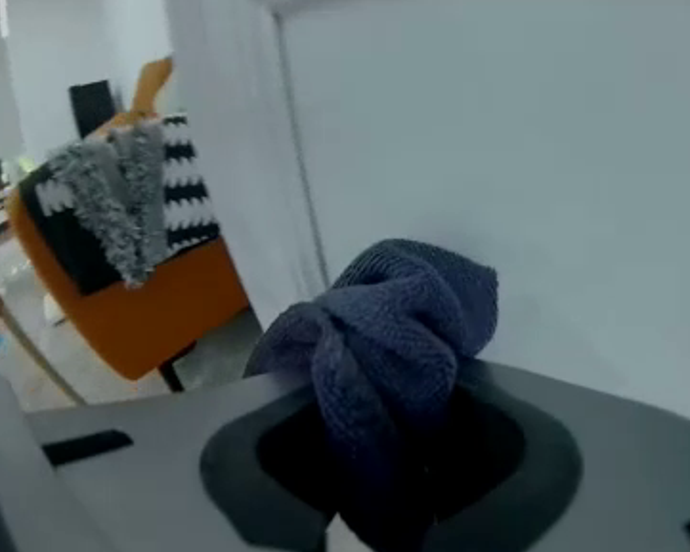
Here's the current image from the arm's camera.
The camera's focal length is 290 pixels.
<question>What is the distance between the camera and the surface at (257, 50)?</question>
<answer>roughly 8.9 cm</answer>
<question>Looking at this photo, is the surface at (595, 10) or the dark blue cloth at (398, 337) farther from where the picture was taken?</question>
<answer>the dark blue cloth at (398, 337)</answer>
<question>The surface at (421, 128) from the dark blue cloth at (398, 337), distance?</question>
<answer>roughly 6.0 cm</answer>
<question>quick q: the surface at (639, 348) under 12 cm from the cam? (yes/no)</question>
<answer>yes</answer>
